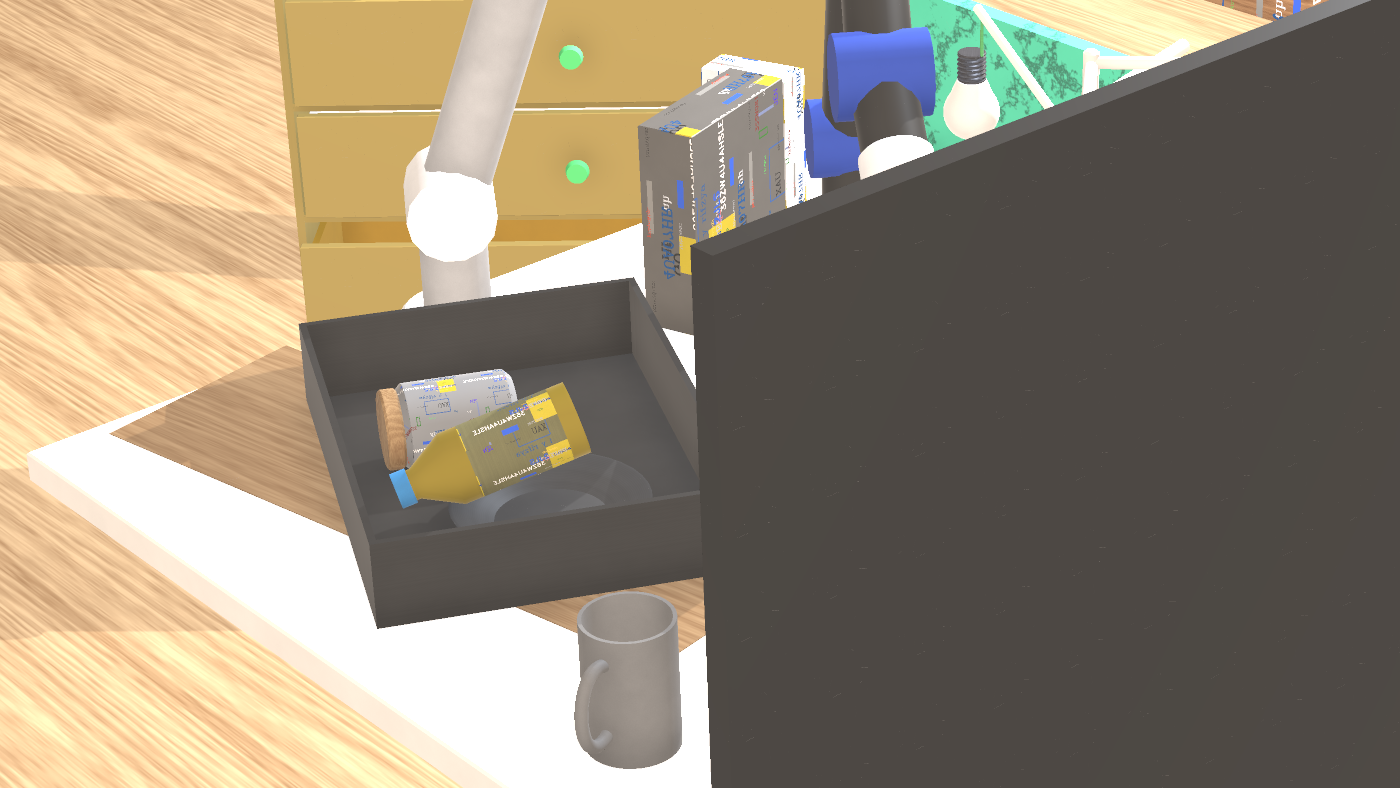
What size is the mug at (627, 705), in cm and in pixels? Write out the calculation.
Actual size ≈ 12.6 cm
Edges: (622, 592), (630, 768)
Size in pixels = √((630 - 622)² + (768 - 592)²) = 176 px
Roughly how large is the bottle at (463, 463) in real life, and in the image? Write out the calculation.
Actual size ≈ 15.7 cm
Edges: (396, 491), (577, 417)
Size in pixels = √((577 - 396)² + (491 - 417)²) = 196 px
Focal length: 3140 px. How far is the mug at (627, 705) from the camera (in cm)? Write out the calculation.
Depth = focal length · actual size / size in pixels = 3140 · 12.6 / 176 = 224.8 cm
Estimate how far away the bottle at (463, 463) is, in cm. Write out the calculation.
Depth = focal length · actual size / size in pixels = 3140 · 15.7 / 196 = 251.5 cm
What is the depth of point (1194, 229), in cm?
208.9
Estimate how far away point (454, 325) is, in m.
2.76
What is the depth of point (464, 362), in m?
2.78
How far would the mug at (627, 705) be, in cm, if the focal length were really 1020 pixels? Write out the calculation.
Depth = focal length · actual size / size in pixels = 1020 · 12.6 / 176 = 73.0 cm
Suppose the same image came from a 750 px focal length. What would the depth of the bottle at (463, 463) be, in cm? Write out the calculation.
Depth = focal length · actual size / size in pixels = 750 · 15.7 / 196 = 60.1 cm
